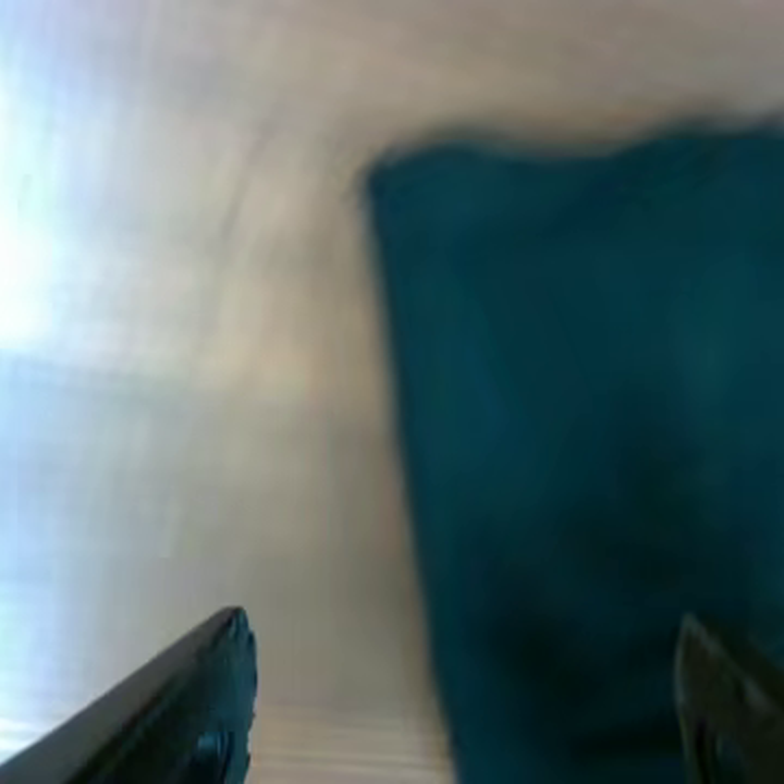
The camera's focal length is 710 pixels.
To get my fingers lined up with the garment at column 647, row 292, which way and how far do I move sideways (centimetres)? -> 7.8 cm right
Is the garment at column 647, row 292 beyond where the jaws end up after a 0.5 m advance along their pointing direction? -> no
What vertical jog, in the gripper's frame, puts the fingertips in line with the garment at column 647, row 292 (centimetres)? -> 2.5 cm down
